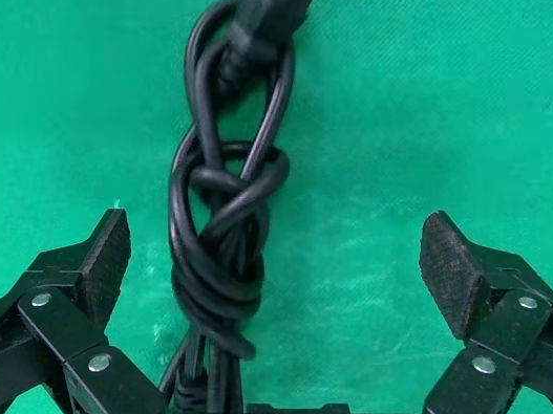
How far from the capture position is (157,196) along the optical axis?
0.180 meters

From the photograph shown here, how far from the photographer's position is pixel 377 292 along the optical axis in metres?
0.193

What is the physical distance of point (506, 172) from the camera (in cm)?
18.3

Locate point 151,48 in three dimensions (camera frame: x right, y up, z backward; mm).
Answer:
(-47, 59, -167)

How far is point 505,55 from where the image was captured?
17.3 centimetres

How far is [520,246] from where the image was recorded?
19.0cm

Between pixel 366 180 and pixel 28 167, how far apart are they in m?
0.135

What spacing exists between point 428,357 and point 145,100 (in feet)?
0.522

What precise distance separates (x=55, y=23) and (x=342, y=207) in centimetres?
13.1

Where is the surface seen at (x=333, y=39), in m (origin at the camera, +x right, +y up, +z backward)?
(0.021, 0.062, -0.169)

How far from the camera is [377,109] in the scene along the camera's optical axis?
0.176m

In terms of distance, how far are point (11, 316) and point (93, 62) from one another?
10.4 cm

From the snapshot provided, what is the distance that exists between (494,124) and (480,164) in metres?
0.016

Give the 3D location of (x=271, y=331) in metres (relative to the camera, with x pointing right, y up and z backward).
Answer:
(-0.003, -0.053, -0.196)

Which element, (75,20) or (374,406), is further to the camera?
(374,406)

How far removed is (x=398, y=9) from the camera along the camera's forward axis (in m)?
0.168

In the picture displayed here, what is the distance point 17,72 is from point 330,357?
173 millimetres

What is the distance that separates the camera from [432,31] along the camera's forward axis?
0.558 feet

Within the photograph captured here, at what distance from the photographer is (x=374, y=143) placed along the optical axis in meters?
0.179

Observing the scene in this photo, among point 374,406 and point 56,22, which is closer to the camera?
point 56,22
